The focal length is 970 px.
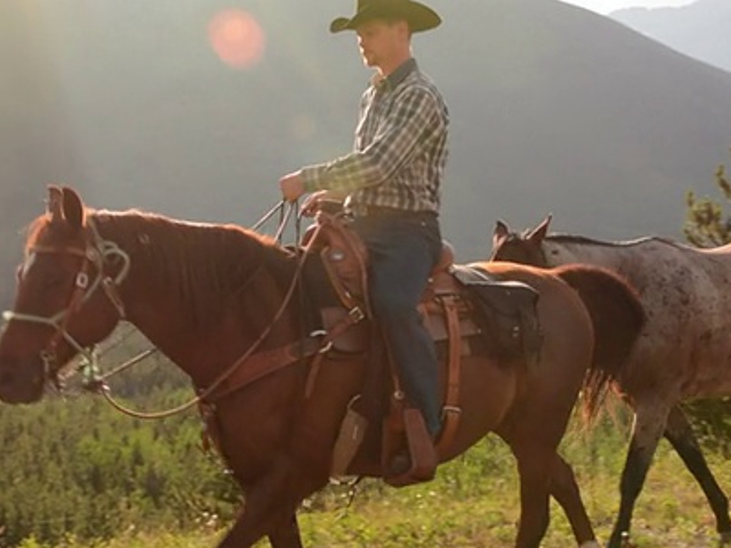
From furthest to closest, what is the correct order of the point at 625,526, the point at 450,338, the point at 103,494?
the point at 103,494 > the point at 625,526 > the point at 450,338

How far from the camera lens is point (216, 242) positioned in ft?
15.5

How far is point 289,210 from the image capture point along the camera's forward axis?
5.14 m

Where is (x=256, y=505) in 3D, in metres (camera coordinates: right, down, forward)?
(-0.49, 1.05, 4.41)

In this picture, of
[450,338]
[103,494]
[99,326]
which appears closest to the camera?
[99,326]

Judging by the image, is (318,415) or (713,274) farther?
(713,274)

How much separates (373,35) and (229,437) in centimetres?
213

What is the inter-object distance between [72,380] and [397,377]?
152cm

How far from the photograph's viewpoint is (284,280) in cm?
488

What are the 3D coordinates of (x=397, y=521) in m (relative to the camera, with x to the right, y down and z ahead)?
(0.28, 2.17, 8.46)

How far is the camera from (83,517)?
160 ft

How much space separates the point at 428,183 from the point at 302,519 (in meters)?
5.18

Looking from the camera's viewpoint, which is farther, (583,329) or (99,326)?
(583,329)

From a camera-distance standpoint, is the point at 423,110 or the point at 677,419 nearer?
the point at 423,110

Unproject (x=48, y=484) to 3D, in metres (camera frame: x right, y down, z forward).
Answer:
(-20.41, 13.60, 63.25)

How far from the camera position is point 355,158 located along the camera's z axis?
4625 millimetres

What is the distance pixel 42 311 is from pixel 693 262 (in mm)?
5550

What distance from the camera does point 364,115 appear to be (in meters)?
5.15

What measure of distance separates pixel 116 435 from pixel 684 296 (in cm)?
7545

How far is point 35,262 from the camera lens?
13.8 ft

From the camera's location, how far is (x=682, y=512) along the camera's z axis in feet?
28.0

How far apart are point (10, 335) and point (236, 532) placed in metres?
1.30

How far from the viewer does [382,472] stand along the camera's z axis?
483 centimetres
